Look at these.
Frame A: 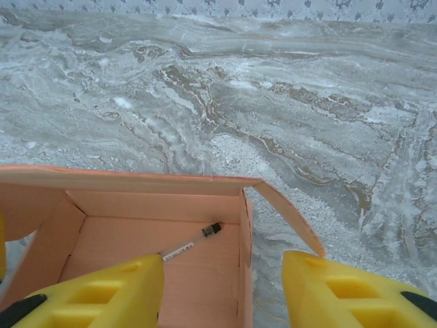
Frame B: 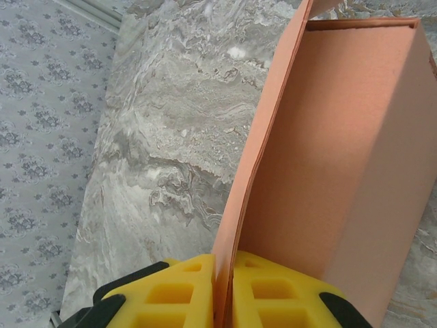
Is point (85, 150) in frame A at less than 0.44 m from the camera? yep
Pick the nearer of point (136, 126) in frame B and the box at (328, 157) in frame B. the box at (328, 157) in frame B
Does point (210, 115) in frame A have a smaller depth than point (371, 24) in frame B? nope
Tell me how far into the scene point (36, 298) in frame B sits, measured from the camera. 0.583 m
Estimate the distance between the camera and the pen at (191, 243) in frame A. 0.223 m
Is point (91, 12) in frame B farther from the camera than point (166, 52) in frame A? yep
